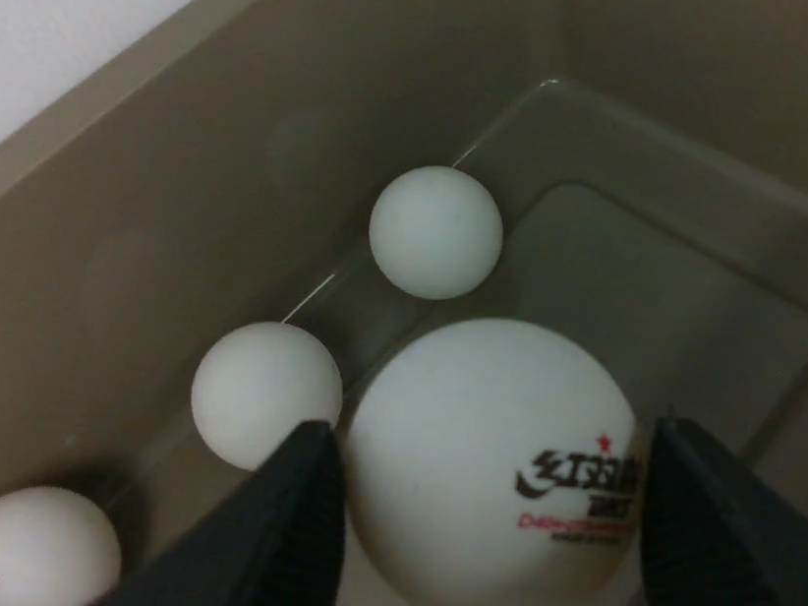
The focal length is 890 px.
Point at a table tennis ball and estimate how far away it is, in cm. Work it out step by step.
Location: (490, 463)
Edges: (346, 461), (643, 461)
Span in the image = 643 - 346 = 297 px
True span: about 3.7 cm
Distance from the camera = focal length * true span / span in the image = 890 * 3.7 / 297 = 11.1 cm
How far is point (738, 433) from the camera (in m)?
0.248
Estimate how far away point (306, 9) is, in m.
0.254
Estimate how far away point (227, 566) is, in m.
0.081
